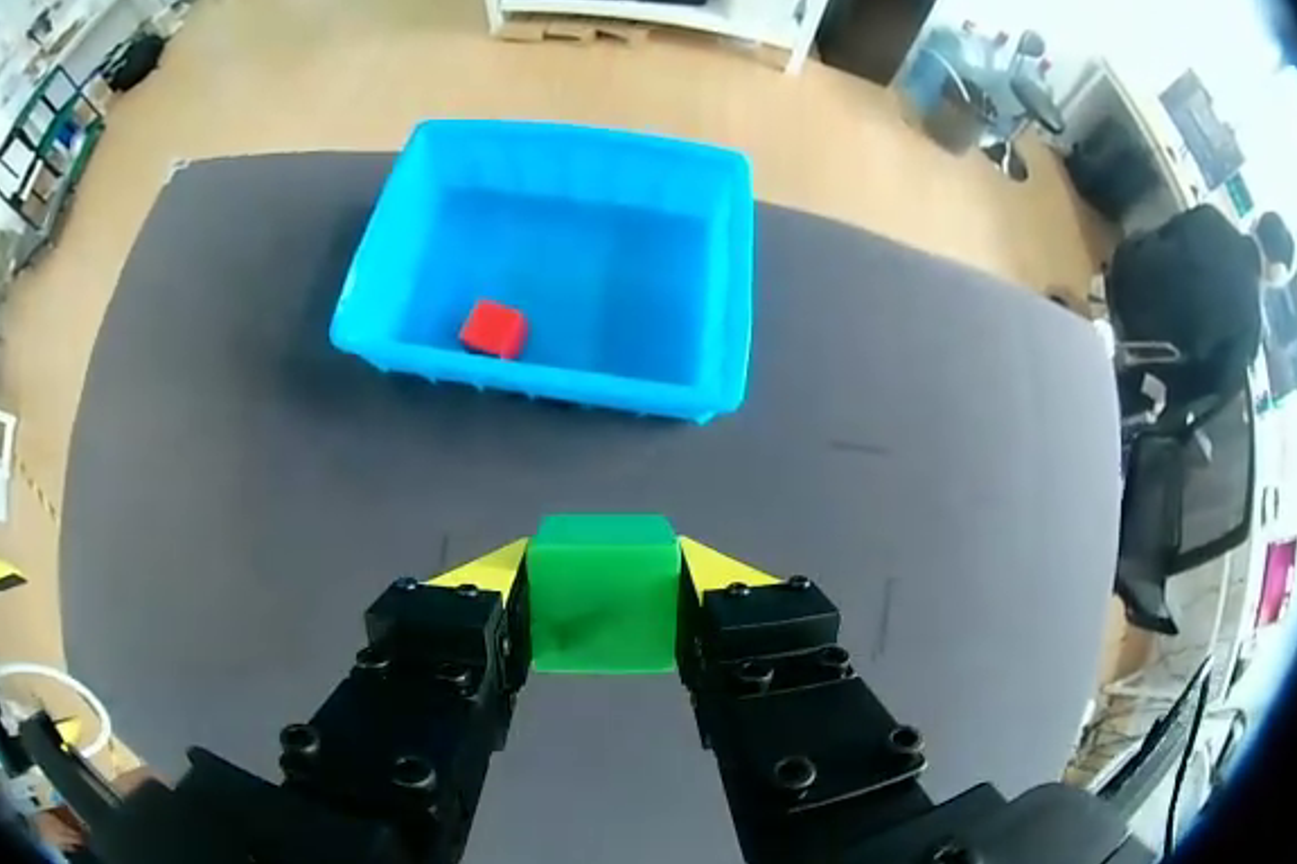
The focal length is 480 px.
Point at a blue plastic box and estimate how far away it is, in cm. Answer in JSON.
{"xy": [612, 233], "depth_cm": 33.2}
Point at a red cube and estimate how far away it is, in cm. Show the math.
Position in the image: (497, 328)
Edges: (467, 320), (524, 341)
Apparent span = sqrt((524 - 467)^2 + (341 - 320)^2) = 61 px
Physical span ≈ 3.7 cm
Depth = focal length * physical span / apparent span = 480 * 3.7 / 61 = 29.1 cm
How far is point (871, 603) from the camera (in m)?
0.27
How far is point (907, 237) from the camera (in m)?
1.19
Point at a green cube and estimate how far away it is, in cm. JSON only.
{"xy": [603, 571], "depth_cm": 9.5}
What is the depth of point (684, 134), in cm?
123.8
